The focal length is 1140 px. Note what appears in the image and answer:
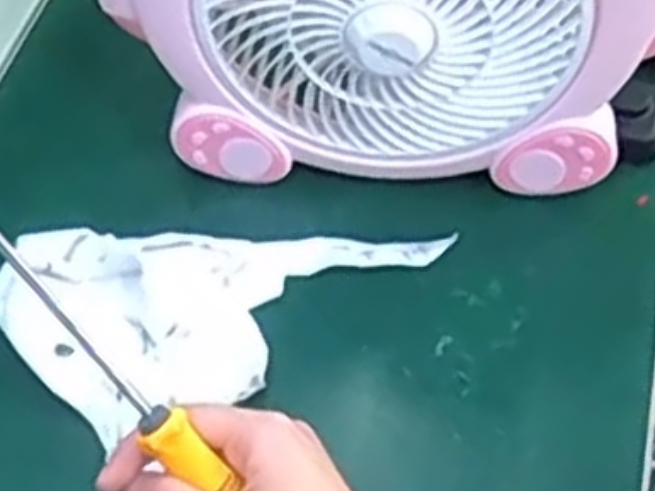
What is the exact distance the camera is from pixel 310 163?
2.007 feet

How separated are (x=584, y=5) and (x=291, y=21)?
0.134m

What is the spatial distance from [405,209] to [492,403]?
0.118 m

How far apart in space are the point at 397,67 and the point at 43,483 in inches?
9.95

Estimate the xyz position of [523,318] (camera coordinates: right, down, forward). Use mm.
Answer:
(99, 37, 576)

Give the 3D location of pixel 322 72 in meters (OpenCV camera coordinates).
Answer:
(-0.002, -0.084, 0.552)

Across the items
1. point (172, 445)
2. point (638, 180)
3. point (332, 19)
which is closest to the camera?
point (172, 445)

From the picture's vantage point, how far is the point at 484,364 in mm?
564

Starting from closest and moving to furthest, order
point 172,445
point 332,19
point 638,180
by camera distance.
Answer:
point 172,445
point 332,19
point 638,180

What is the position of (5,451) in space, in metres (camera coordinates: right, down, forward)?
(-0.151, 0.096, 0.541)

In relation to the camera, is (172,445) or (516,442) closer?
(172,445)

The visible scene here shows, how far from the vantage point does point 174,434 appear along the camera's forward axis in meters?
0.464

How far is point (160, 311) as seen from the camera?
0.559m

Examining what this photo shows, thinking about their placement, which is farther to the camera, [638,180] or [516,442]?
[638,180]

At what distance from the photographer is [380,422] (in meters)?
0.545

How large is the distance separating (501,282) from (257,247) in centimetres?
12.6

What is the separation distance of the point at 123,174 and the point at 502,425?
25.2cm

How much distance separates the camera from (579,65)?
543 mm

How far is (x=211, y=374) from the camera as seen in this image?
55.5 cm

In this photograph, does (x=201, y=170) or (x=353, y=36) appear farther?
(x=201, y=170)

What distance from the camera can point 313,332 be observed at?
22.40 inches

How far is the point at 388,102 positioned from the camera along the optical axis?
56.8 centimetres

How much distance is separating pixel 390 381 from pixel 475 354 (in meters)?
0.045
